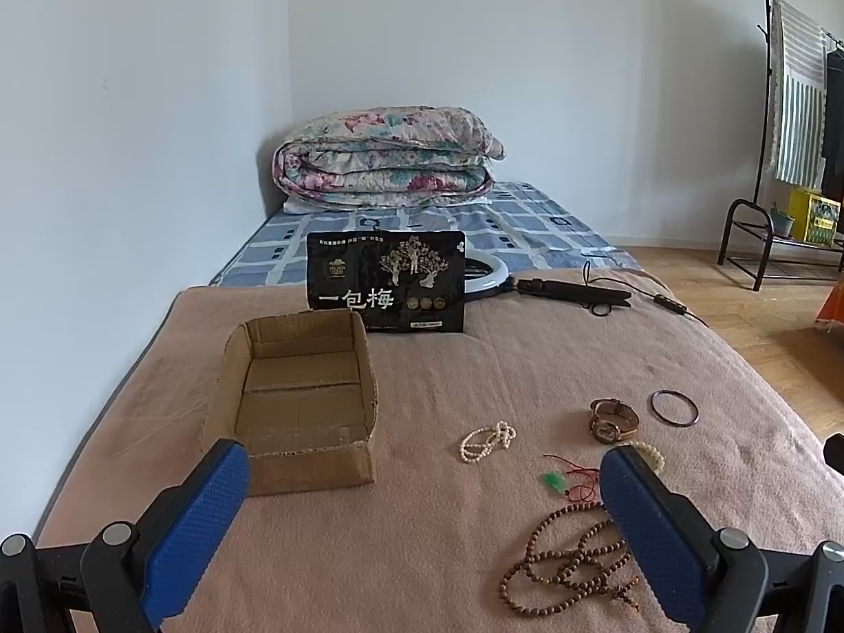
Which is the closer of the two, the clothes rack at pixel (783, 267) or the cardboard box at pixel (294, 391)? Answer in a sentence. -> Of the cardboard box at pixel (294, 391) and the clothes rack at pixel (783, 267), the one nearer the lens is the cardboard box.
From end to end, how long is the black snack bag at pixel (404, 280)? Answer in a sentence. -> The overall length of the black snack bag at pixel (404, 280) works out to 9.1 inches.
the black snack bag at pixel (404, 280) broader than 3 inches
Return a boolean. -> true
